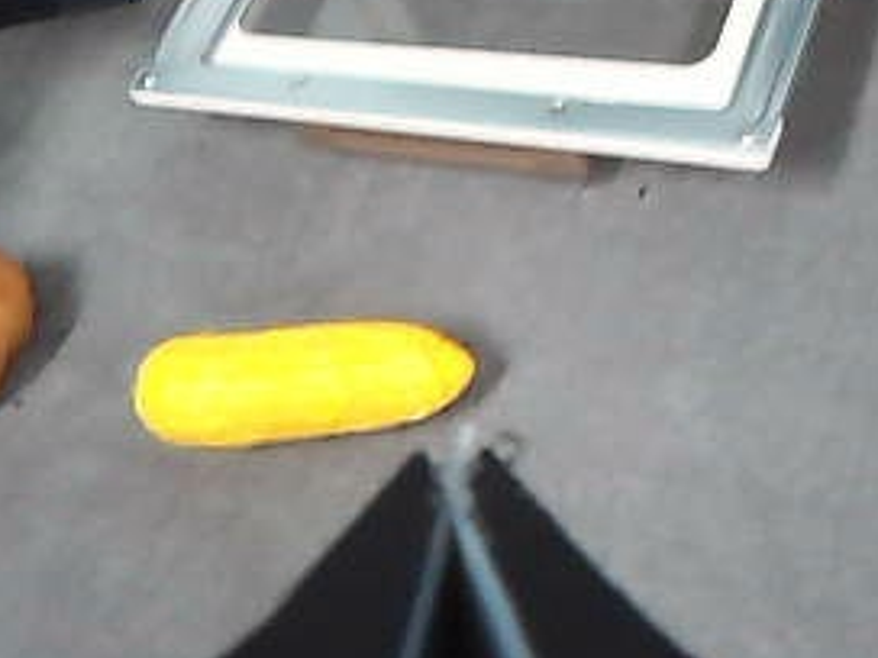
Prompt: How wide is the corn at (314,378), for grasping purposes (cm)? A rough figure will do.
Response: 4 cm

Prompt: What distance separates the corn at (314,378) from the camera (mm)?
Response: 528 mm

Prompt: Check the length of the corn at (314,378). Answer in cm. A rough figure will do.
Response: 13 cm

